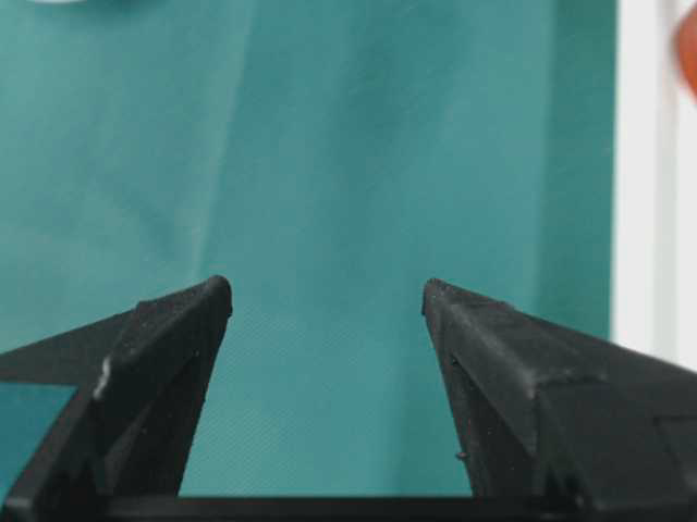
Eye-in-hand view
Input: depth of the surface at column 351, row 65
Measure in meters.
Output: 0.270
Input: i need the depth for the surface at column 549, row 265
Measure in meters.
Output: 0.256
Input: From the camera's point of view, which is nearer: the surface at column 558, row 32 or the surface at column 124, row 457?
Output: surface at column 124, row 457
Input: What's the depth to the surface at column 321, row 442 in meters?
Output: 0.236
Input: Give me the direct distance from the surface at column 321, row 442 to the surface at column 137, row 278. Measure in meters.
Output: 0.084
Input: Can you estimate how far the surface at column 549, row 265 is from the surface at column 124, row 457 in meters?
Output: 0.180
